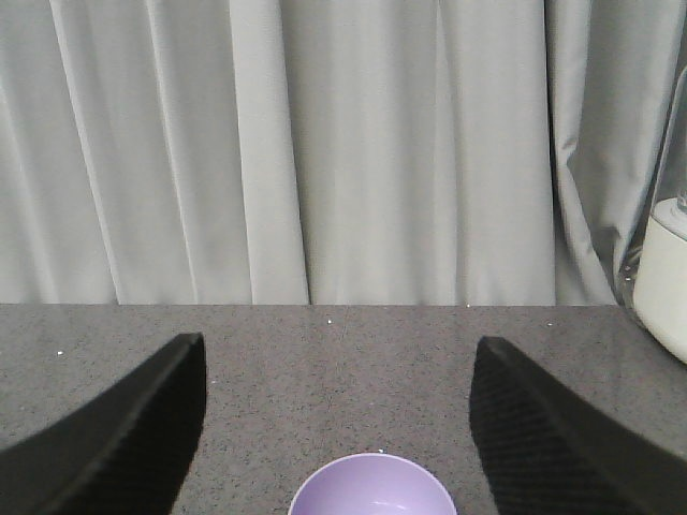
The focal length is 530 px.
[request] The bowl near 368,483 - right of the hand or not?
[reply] yep
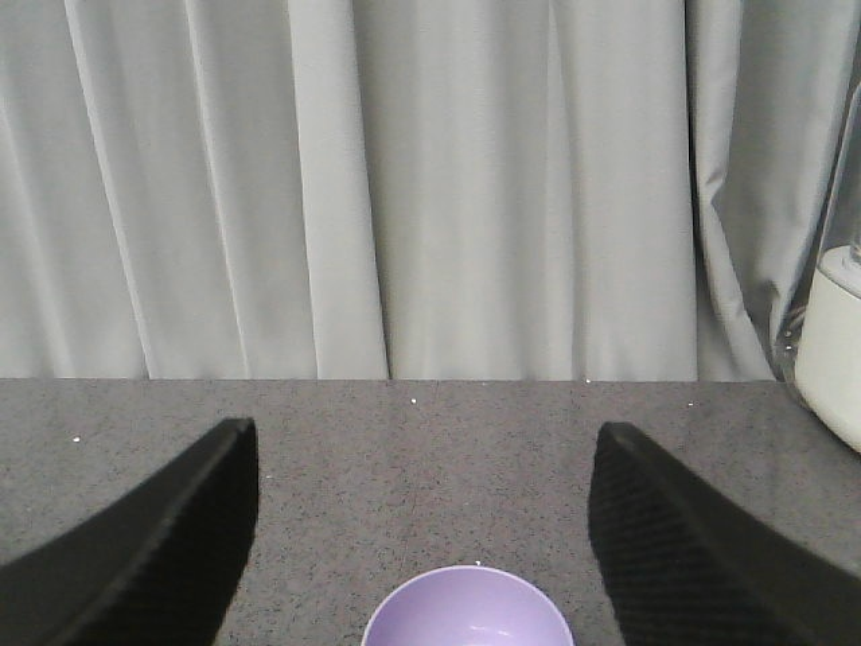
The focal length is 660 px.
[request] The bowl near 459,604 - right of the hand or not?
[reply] yep
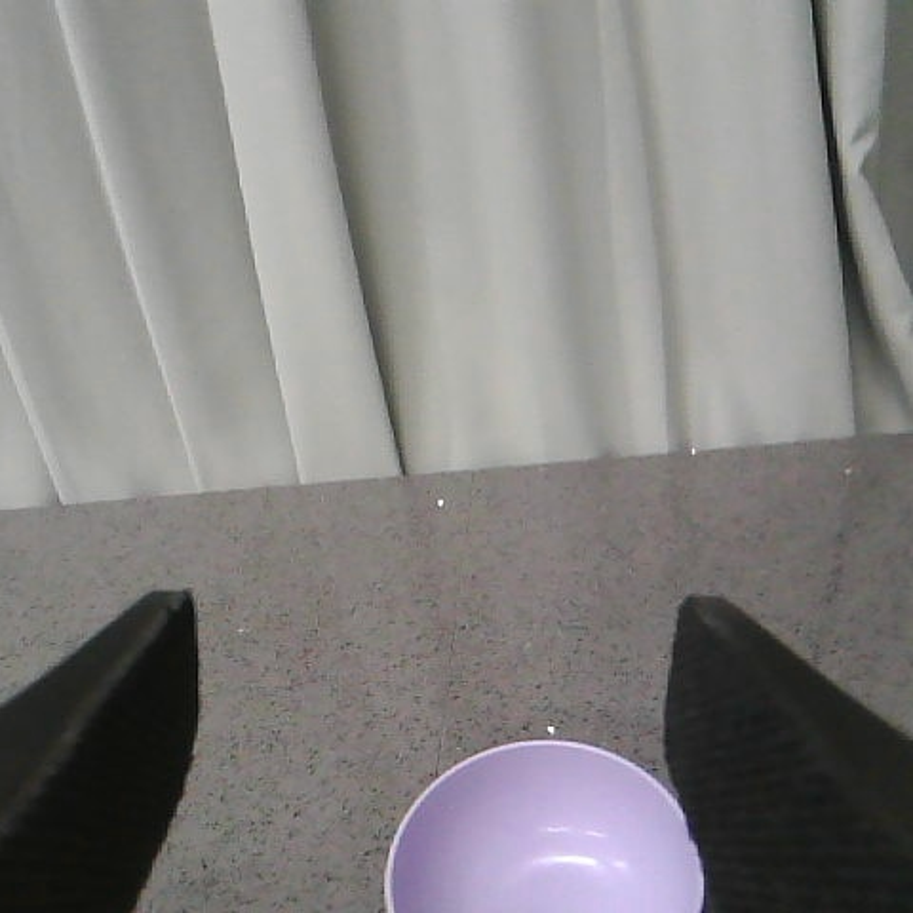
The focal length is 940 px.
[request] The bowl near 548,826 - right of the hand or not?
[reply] yep
